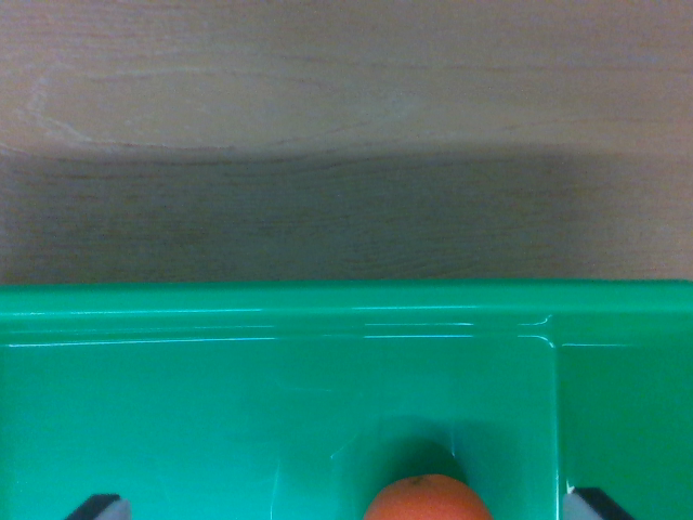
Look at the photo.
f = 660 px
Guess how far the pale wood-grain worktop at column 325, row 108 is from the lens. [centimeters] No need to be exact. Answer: 37 cm.
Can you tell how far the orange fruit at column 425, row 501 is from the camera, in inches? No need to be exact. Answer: 13 in.
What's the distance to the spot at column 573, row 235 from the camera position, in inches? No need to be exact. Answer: 15 in.
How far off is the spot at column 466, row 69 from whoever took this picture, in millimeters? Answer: 378 mm.
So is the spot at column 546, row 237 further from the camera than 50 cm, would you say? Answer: No.
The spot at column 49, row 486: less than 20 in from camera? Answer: Yes.
